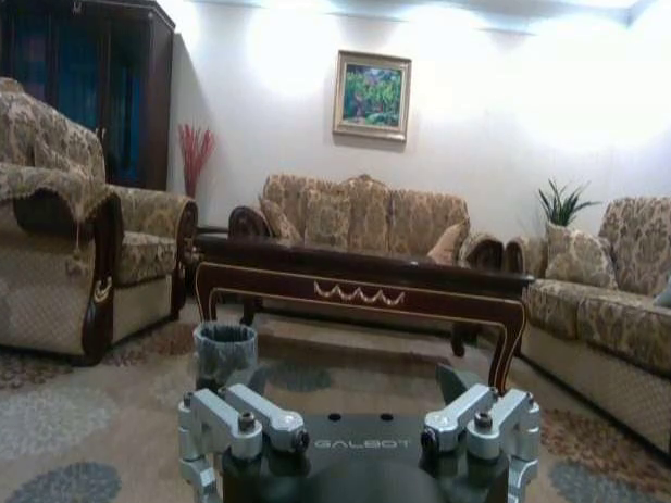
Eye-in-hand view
Q1. Looking at this photo, what's the depth of the surface at <65, 273> (meters)? A rough figure will do.
A1. About 1.6 metres.

Q2. How far is the surface at <488, 227> from me, looking through this camera (meters)? A rough figure will do.
A2. Around 3.7 metres.

Q3. How far is the surface at <434, 281> to the surface at <199, 304> (meters)? A rough figure will do.
A3. Estimated: 1.2 metres.

Q4. How far is the surface at <406, 392> from where the picture was taken (meters)? A rough figure will do.
A4. I'd estimate 1.8 metres.

